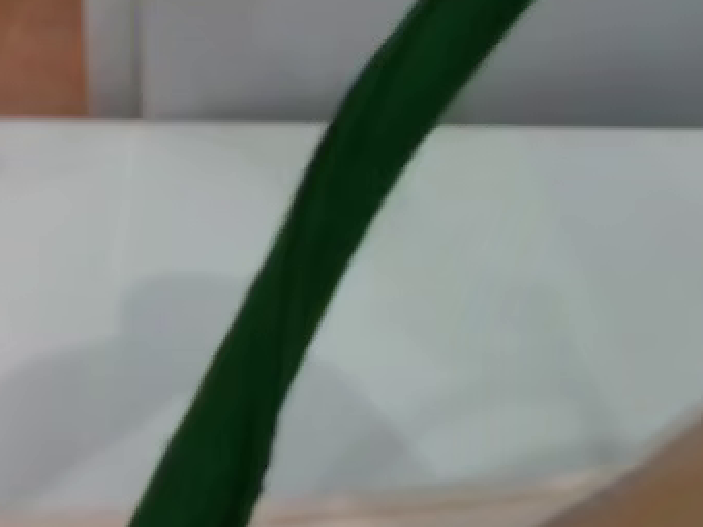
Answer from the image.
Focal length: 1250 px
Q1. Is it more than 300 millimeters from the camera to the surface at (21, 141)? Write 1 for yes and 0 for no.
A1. 1

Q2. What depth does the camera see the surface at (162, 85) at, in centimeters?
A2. 70.6 centimeters.

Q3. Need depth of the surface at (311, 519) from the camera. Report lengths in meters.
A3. 0.414 meters.

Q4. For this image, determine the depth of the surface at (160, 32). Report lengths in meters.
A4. 0.692 meters.

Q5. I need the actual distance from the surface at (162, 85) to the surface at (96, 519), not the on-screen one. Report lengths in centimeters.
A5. 35.5 centimeters.

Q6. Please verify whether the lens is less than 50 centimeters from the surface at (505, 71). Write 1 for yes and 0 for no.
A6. 0

